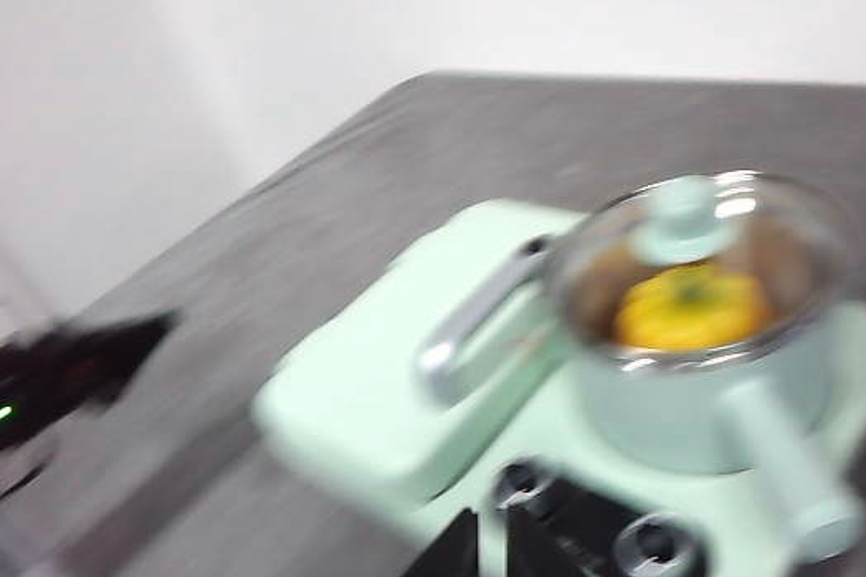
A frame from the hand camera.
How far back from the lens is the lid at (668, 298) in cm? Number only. 43.9
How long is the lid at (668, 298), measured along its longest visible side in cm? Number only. 15.1
